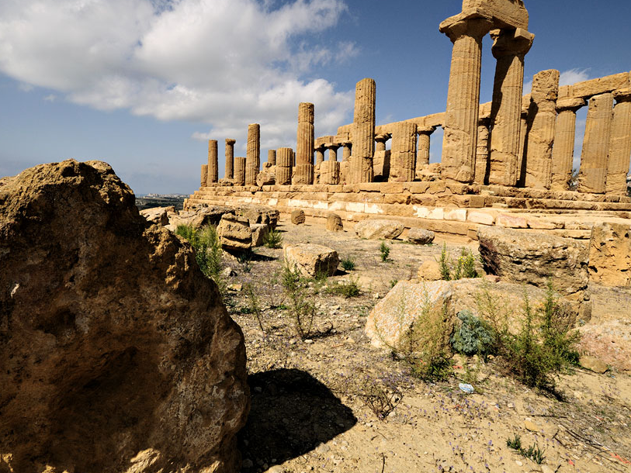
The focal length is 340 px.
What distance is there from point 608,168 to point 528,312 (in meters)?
16.9

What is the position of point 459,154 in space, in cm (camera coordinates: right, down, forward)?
(413, -239, 1005)

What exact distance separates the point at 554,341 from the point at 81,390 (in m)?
2.84

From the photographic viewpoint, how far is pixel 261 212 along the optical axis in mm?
9402

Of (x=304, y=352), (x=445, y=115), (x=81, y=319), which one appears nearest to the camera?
(x=81, y=319)

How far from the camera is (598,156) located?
48.8ft

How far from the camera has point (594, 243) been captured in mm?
5009

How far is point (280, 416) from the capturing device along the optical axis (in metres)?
1.99

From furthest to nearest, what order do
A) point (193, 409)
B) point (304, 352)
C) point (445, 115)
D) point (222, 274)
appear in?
point (445, 115), point (222, 274), point (304, 352), point (193, 409)

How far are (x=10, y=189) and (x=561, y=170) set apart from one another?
18605 mm

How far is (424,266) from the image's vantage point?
4.69 metres

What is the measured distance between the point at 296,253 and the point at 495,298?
2.53 metres

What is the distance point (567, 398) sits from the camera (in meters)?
2.30

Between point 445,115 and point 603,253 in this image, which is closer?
point 603,253

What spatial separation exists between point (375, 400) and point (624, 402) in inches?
61.4

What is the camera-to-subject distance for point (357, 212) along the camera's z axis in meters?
11.7

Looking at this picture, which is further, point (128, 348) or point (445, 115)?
point (445, 115)

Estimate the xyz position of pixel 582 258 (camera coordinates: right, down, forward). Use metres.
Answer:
(2.74, 0.22, 3.68)

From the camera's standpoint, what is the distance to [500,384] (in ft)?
7.87

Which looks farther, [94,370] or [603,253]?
[603,253]

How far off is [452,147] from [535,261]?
7204 mm

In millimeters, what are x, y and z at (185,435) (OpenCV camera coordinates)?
(-544, 823, 1421)

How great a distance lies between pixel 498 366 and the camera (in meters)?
2.60
